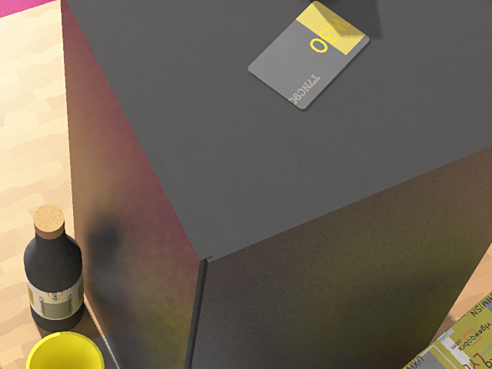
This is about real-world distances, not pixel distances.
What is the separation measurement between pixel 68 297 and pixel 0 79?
13.93 inches

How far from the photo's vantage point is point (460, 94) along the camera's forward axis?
96.4cm

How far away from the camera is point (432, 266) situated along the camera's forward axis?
1146 millimetres

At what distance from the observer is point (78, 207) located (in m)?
1.269

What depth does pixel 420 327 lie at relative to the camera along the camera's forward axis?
1.317m

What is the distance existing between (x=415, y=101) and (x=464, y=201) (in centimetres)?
11.5

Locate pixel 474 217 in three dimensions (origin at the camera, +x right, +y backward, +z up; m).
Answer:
(0.193, -1.080, -0.028)

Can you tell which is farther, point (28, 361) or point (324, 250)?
point (28, 361)

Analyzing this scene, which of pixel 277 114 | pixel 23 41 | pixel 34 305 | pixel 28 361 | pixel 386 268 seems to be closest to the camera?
pixel 277 114

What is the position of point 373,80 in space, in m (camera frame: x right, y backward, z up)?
(0.096, -0.963, 0.078)

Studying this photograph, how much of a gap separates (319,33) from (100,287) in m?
0.468

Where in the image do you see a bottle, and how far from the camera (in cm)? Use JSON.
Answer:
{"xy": [54, 273], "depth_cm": 129.8}

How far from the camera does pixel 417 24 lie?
0.990m

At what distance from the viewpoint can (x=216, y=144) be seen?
0.924 metres

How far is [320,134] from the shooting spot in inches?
36.85

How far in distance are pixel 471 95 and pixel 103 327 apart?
0.600 meters

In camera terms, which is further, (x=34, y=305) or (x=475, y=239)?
(x=34, y=305)

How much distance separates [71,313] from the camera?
1.395 metres
